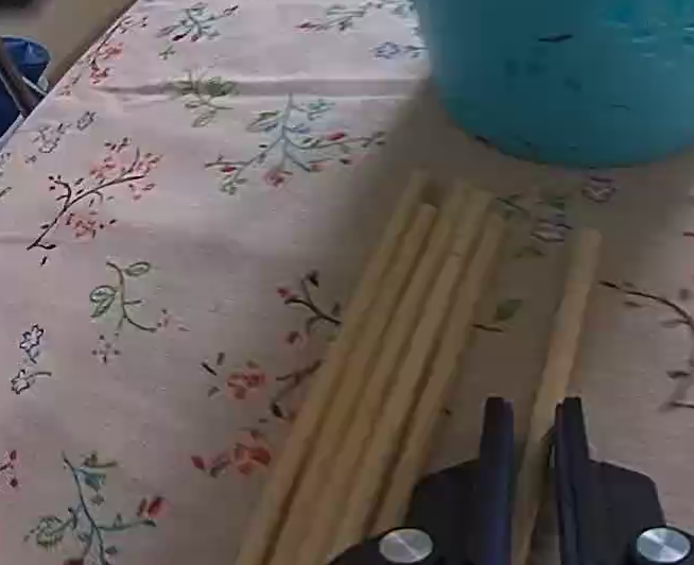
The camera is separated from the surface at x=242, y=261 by 18.3 centimeters.
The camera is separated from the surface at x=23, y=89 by 53.9 centimeters.
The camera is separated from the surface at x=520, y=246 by 16.0 centimeters.
